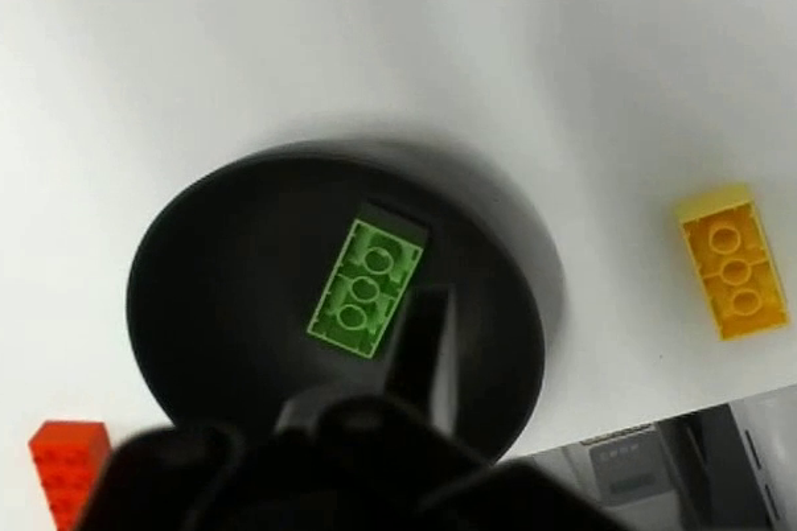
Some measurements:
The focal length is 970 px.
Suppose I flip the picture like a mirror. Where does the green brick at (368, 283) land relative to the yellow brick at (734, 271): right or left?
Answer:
right
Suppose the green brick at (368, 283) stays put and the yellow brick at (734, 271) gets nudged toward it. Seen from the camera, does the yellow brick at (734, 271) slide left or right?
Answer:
left
